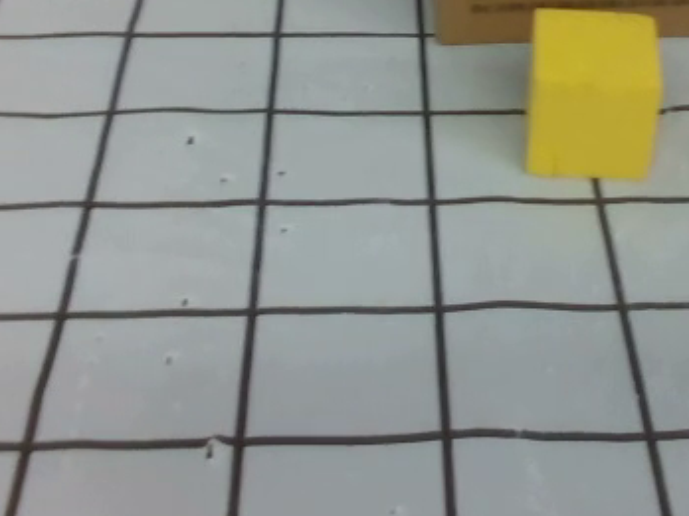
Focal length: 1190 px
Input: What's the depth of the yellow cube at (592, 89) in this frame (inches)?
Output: 13.2 inches.
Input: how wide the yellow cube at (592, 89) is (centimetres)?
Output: 3.7 centimetres.
